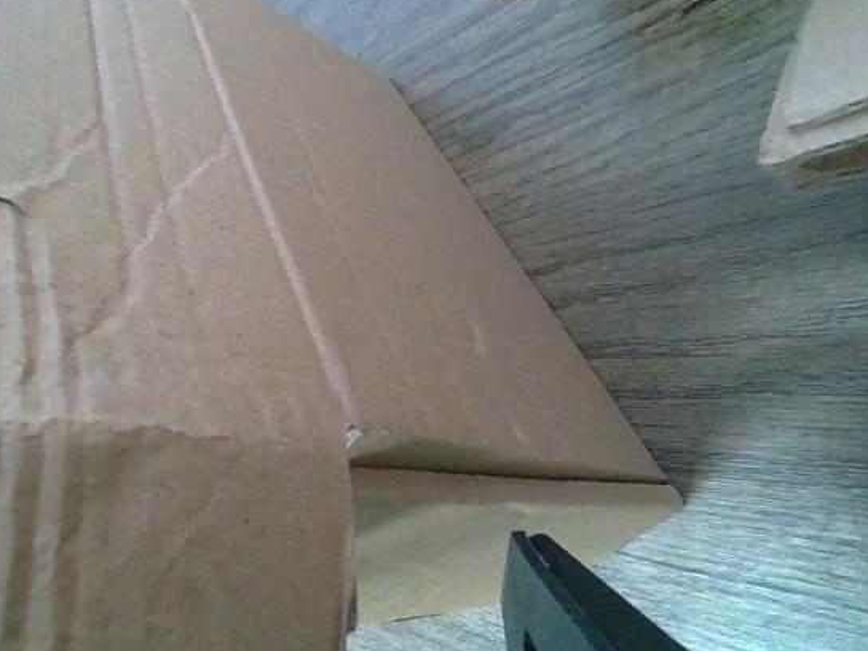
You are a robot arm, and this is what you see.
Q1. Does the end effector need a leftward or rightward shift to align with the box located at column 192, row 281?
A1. left

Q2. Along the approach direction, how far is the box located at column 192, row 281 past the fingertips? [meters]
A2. 0.007 m

